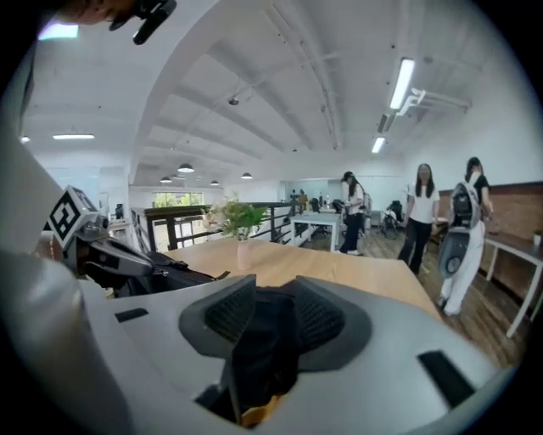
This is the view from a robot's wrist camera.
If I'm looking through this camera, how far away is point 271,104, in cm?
Estimated at 269.8 centimeters.
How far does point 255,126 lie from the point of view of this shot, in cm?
The depth is 401.9 centimeters.
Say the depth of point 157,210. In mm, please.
Around 665 millimeters.
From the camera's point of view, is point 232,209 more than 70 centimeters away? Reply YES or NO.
NO.
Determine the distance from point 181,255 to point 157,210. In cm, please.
The distance is about 35.3 centimeters.
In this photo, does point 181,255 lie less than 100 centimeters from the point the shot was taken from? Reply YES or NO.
YES.
